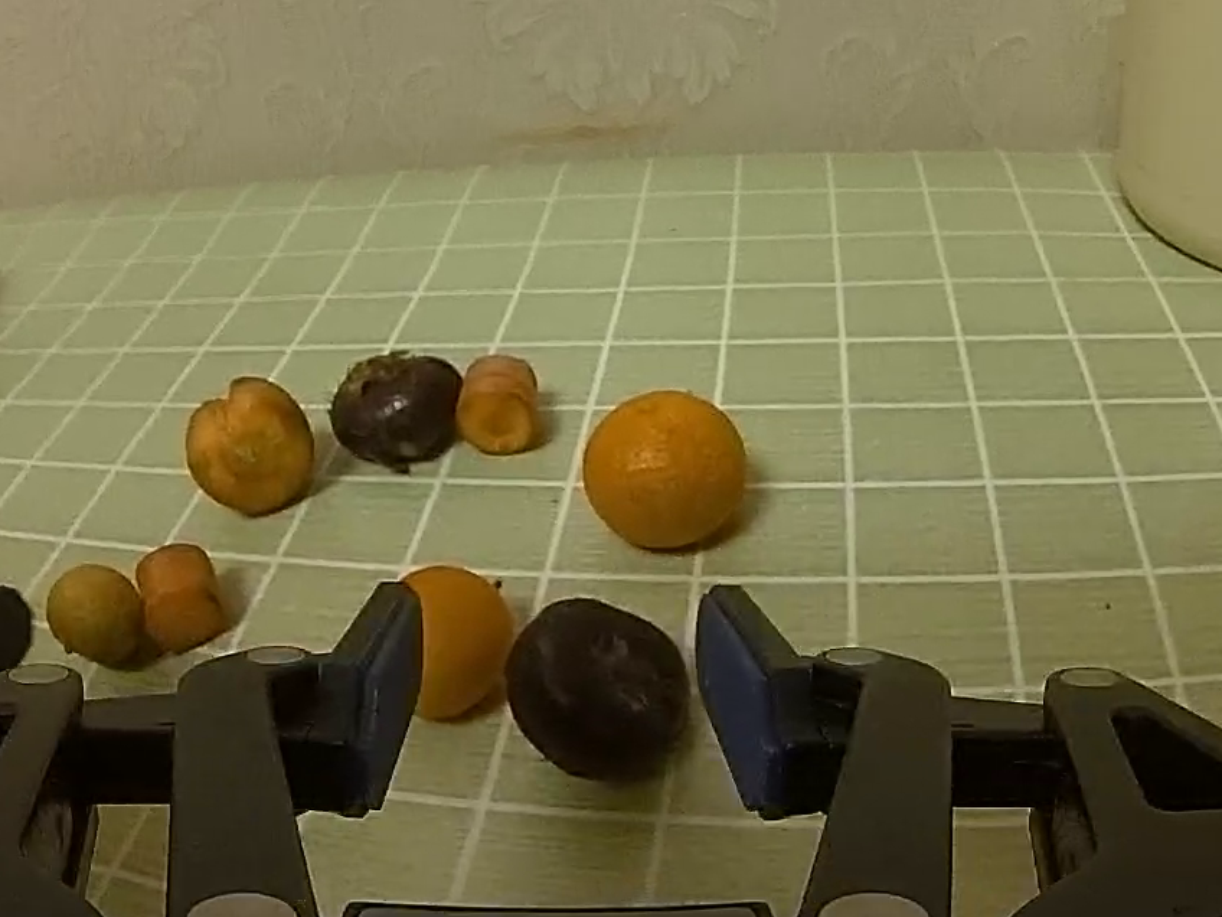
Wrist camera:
**How wide is the dark round fruit at x=595, y=685, so I know how far to open the claw? A rough figure will do. Spell it out.**
four centimetres

**dist the dark round fruit at x=595, y=685 to the orange fruit at x=667, y=470? A rough figure will do. Spell it out.**
six centimetres

**If I'm looking through this camera, how far away is the orange fruit at x=667, y=470? A rough figure will do. Spell it out.**
twenty-five centimetres

**Let's figure out how wide the orange fruit at x=667, y=470 is. A rough figure will do. Spell it out.**
four centimetres

**Give me the depth of the dark round fruit at x=595, y=685. A rough figure will do. Spell it out.**
twenty centimetres

